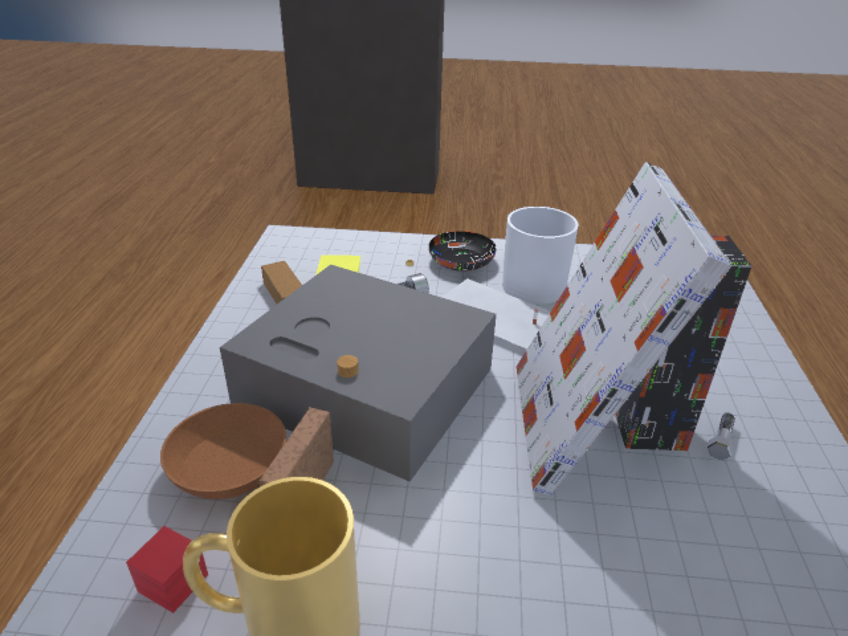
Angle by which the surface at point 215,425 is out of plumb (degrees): 34°
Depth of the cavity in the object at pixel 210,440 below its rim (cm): 2.3 cm
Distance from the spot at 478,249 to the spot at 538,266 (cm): 14.4 cm
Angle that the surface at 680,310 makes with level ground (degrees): 90°
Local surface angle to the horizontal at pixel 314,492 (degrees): 90°
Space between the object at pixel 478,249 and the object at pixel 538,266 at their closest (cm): 2.1 cm
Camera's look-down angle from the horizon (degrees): 34°
